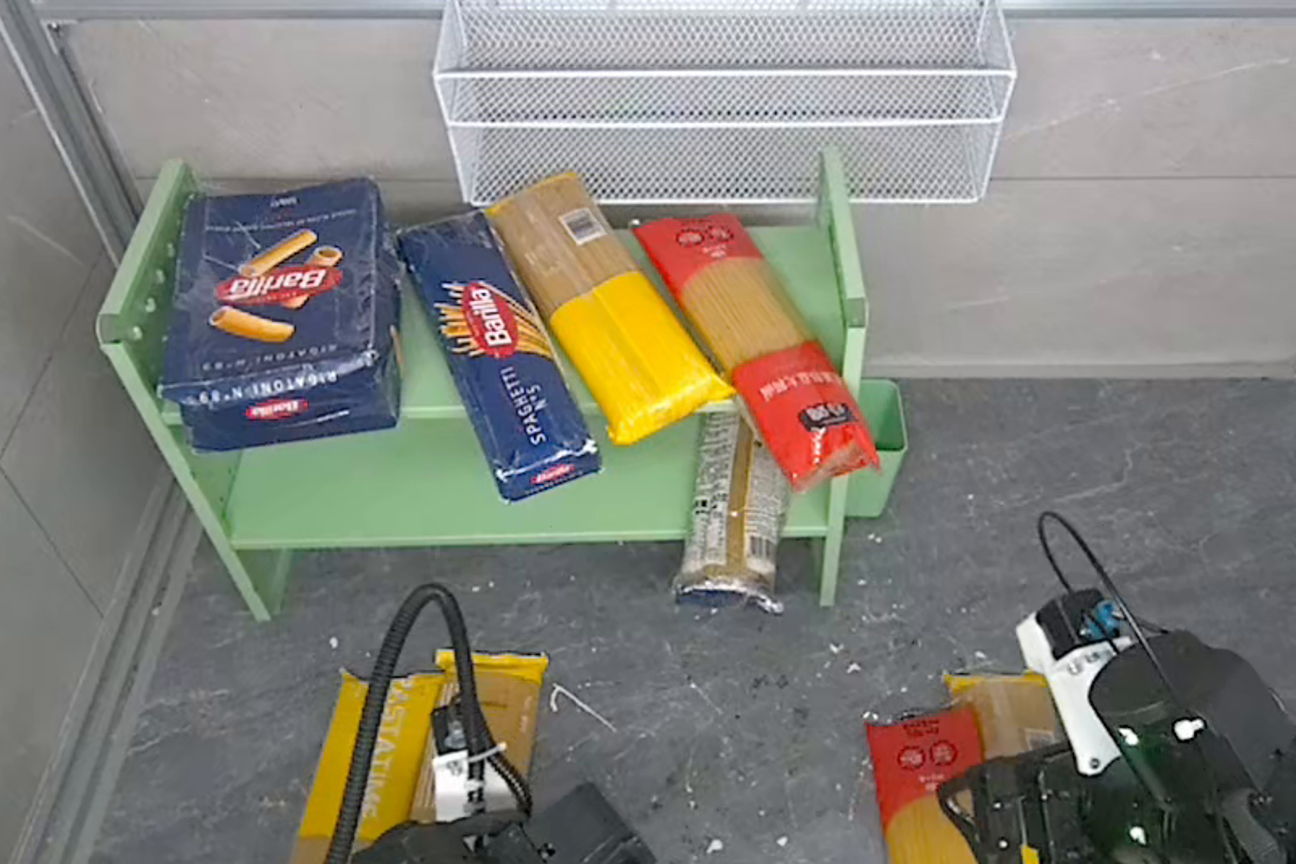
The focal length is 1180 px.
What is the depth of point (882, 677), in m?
1.01
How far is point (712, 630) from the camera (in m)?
1.04
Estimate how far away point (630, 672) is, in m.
1.01
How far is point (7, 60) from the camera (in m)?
0.94
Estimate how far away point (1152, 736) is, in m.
0.52
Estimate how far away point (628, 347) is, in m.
0.83
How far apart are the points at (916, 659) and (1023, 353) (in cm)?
40.9
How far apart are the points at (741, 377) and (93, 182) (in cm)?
64.4
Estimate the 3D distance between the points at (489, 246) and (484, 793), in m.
0.41
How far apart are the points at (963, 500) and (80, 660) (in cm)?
82.9
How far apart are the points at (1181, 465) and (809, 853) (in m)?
0.55
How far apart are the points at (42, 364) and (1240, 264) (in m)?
1.10
